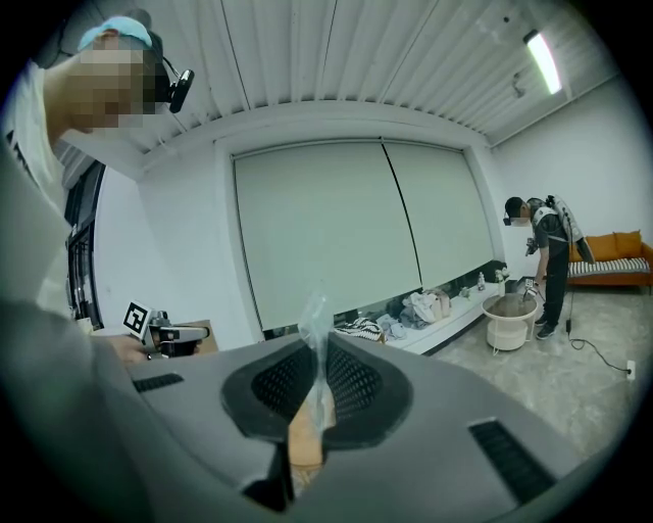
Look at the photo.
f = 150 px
At what distance from the camera does point [414, 335] appear (metres)?
=> 1.34 meters.
Can you see whether point [382, 311] or point [237, 168] is farther from the camera?
=> Point [382, 311].
How far into the scene is point [441, 292], counting from the camera (metres)?
=> 1.44 meters.
Measure how far point [186, 222] and point [221, 195] are from each other. Measure in metres.
=> 0.43 meters.
So how far away from us is point [186, 222] in this picture (metres)?
=> 1.13 meters.
Distance of point [404, 274] relative to point [237, 168] (metres)?
=> 2.15 meters.
Give the depth of point [221, 195] relative to the camera. Measure in metres.
=> 1.17 meters.
the camera and point [404, 274] less than 2 meters apart? Answer yes or no.
=> Yes.
